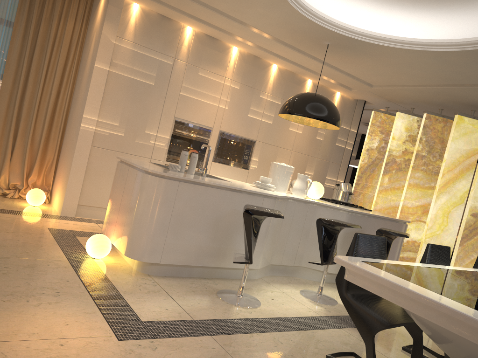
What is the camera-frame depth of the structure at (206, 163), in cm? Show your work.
Edges: (208, 145), (202, 175)
True size across the line of sight ≈ 30.6 cm
Size in pixels = √((208 - 202)² + (175 - 145)²) = 31 px
Focal length ≈ 410 px
Depth = focal length × true size / size in pixels = 410 × 30.6 / 31 = 404.7 cm
